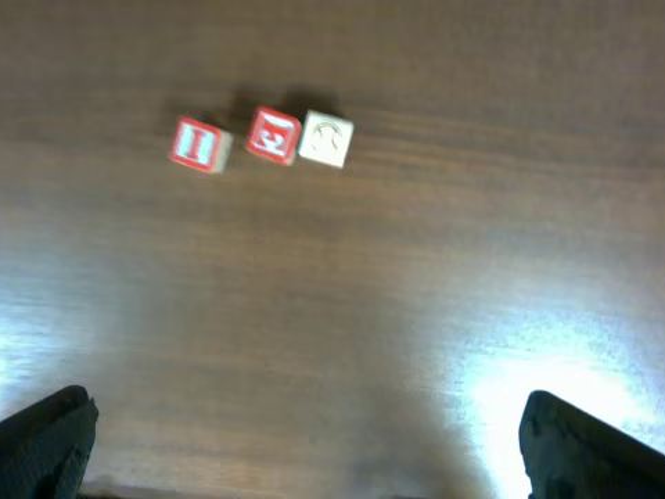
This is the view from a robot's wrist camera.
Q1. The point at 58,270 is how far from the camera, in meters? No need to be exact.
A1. 0.36m

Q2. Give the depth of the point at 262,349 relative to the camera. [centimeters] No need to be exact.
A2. 37cm

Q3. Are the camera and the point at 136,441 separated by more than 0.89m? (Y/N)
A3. N

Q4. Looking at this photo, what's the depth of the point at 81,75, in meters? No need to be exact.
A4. 0.33m

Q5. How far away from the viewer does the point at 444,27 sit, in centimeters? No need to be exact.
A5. 33cm

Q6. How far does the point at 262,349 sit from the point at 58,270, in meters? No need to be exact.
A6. 0.18m

